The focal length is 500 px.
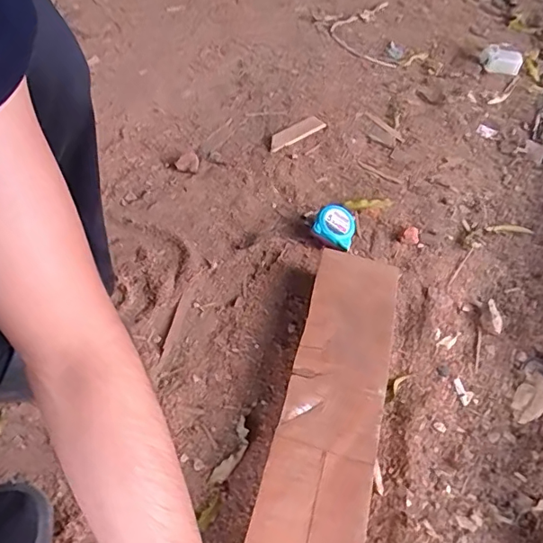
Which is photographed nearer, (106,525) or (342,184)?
(106,525)

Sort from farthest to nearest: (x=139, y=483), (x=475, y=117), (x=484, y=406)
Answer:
(x=475, y=117)
(x=484, y=406)
(x=139, y=483)

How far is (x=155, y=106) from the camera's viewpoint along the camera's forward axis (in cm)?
102.2

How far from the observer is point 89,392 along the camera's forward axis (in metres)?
0.32

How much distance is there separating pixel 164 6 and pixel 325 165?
0.75 meters

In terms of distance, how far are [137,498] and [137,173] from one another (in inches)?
26.76

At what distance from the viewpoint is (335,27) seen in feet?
4.23

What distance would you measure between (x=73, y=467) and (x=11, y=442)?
0.33 m

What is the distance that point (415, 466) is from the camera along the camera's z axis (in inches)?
23.59

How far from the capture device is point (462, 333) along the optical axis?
2.419ft

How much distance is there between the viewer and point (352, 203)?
0.86 meters

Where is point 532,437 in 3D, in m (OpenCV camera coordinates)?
(0.339, 0.216, 0.653)

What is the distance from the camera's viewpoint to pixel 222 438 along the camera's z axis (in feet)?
1.97

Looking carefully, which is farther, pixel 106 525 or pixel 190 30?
pixel 190 30

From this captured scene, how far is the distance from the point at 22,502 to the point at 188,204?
1.664ft

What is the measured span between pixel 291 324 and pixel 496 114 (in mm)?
751

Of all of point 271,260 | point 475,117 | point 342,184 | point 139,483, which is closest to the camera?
point 139,483

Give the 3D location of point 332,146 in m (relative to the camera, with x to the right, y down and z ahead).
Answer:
(0.117, -0.241, 0.965)

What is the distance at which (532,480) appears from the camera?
62.1 cm

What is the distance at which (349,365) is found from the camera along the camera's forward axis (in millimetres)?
617

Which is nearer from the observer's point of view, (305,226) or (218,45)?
(305,226)

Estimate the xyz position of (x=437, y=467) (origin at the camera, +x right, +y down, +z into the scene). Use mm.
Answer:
(202, 238, 611)

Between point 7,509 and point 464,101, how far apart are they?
1.11 metres
